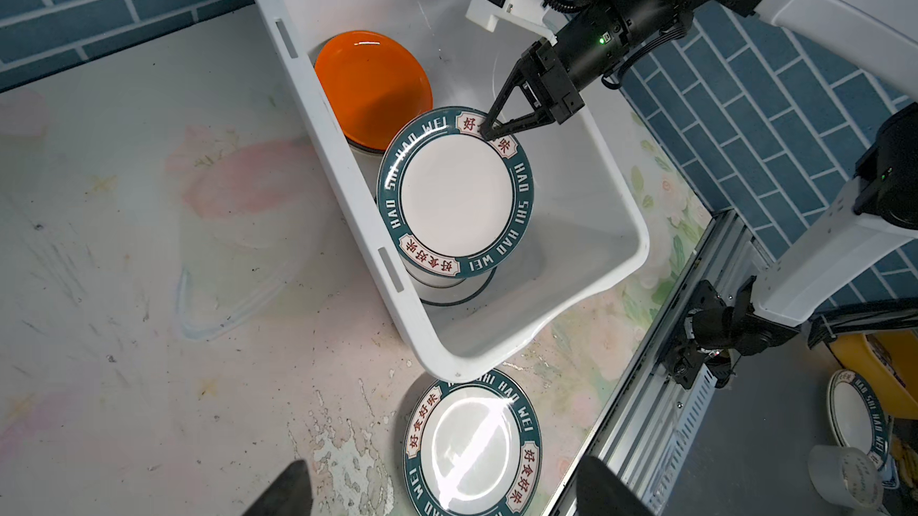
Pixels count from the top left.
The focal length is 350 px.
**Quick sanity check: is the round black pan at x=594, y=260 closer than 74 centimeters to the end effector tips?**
This photo doesn't show any round black pan.

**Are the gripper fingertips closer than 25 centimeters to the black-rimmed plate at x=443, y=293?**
Nope

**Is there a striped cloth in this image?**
Nope

